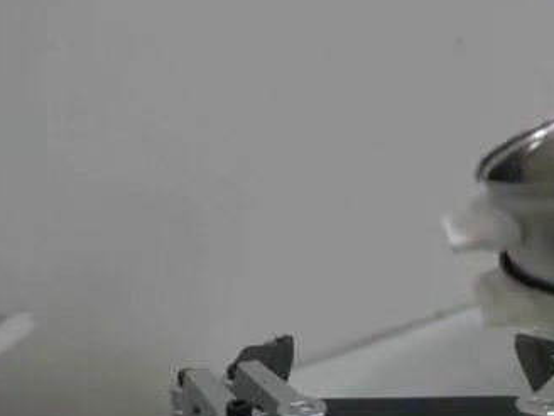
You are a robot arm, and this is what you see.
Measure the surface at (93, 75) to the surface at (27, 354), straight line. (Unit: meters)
Approx. 0.385 m.
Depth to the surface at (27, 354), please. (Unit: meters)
Approx. 0.812 m.
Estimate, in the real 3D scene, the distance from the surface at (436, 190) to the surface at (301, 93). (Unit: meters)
Approx. 0.205 m.
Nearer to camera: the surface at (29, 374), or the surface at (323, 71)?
The surface at (323, 71).
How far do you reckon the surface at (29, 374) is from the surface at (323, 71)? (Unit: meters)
Approx. 0.568 m.
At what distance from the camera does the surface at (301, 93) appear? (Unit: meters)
Approx. 0.681 m.
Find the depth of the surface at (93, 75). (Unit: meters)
Approx. 0.719 m.
